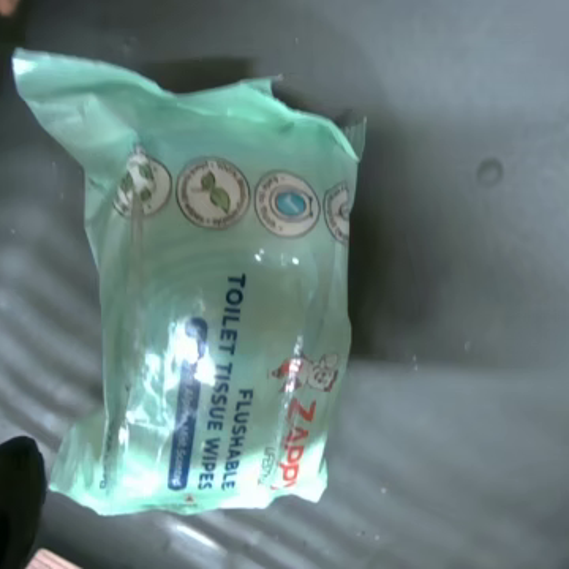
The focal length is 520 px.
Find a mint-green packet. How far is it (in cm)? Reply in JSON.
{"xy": [220, 171], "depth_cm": 10.3}
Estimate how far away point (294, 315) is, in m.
0.112
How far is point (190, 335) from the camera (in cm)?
10.7
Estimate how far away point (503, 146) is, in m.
0.131
